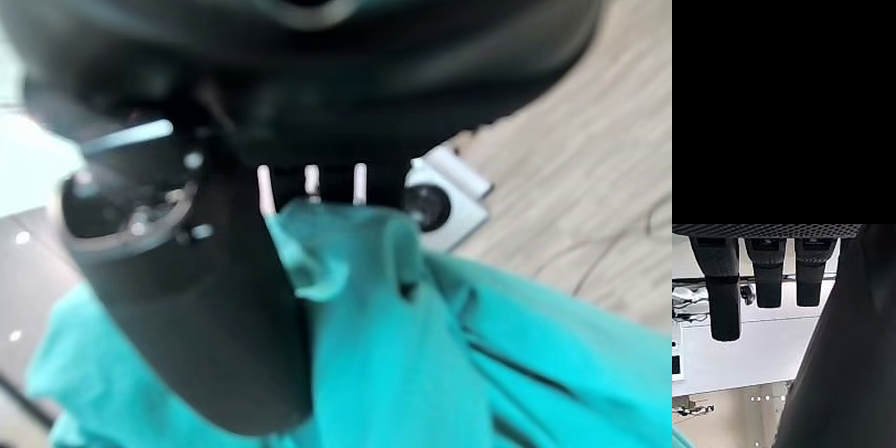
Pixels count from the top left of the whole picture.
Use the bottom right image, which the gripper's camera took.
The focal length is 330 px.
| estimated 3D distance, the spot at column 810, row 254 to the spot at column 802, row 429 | 7.9 cm |
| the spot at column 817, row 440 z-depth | 7.6 cm |
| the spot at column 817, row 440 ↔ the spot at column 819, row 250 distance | 7.6 cm |
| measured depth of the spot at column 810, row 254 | 13.5 cm |
